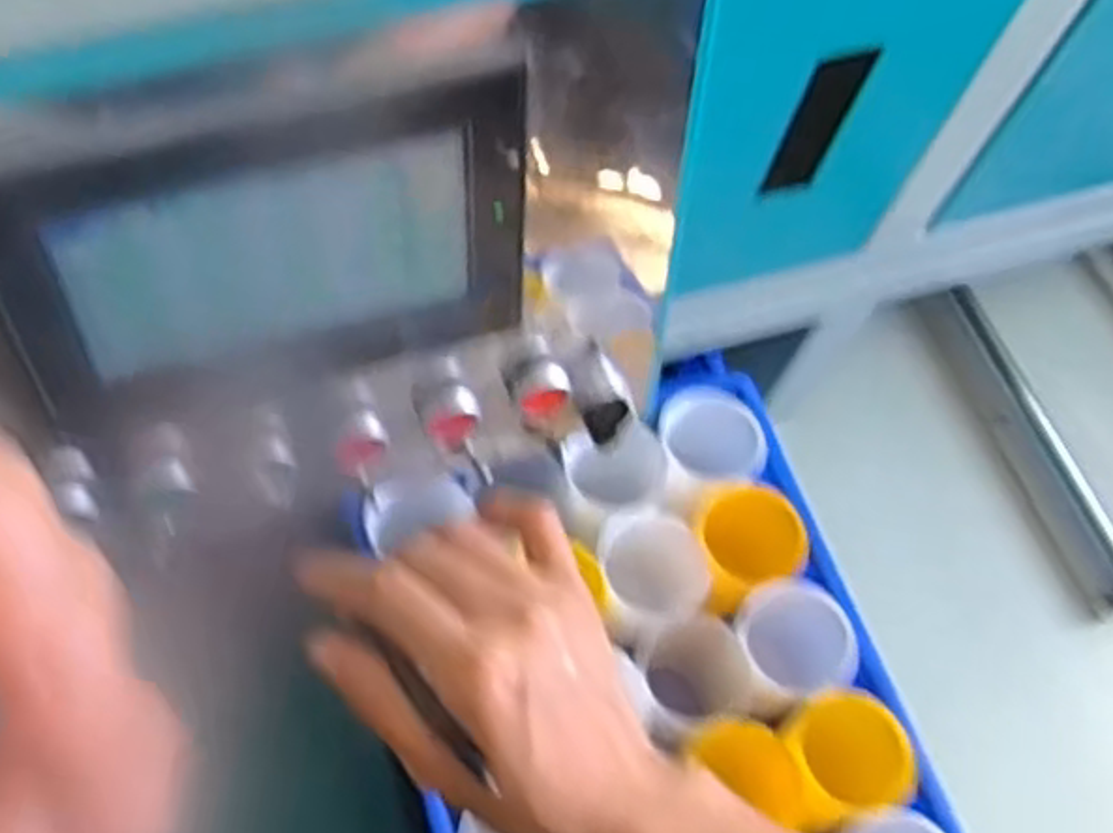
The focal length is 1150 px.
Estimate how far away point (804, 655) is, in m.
0.655
